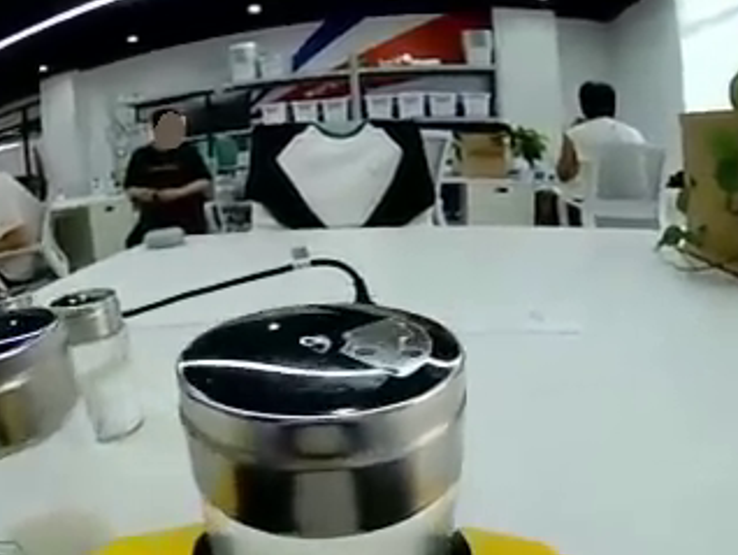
1. Does a 6.9 centimetres opening suffice to grasp the shiny metal lid at (323,412) across its width?
A) No B) Yes
B) Yes
2. Which is closer: the small shaker at (91,319), the shiny metal lid at (323,412)?
A) the small shaker B) the shiny metal lid
B) the shiny metal lid
